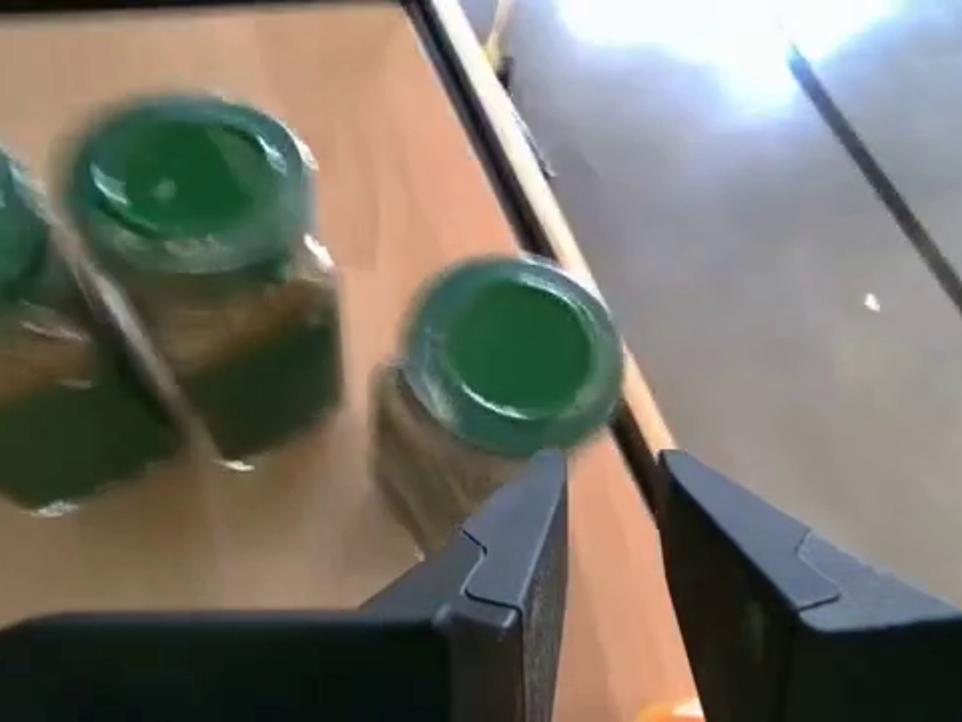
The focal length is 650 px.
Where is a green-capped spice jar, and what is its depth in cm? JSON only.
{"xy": [189, 171], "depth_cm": 12.4}
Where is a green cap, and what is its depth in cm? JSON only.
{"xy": [514, 351], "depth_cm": 12.5}
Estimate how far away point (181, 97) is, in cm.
13.0
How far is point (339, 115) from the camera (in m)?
0.271
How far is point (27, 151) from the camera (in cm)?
22.9
